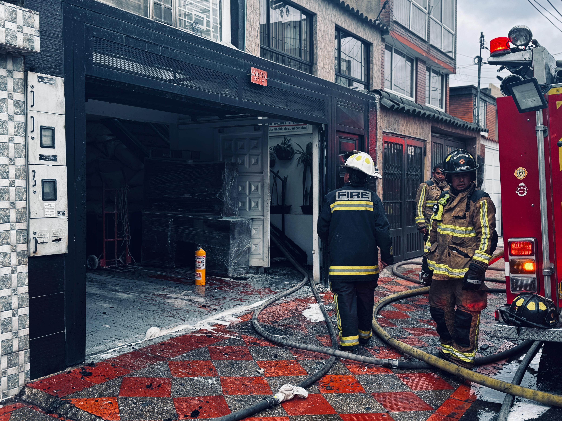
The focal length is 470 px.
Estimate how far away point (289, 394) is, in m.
3.607
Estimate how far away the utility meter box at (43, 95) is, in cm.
363.9
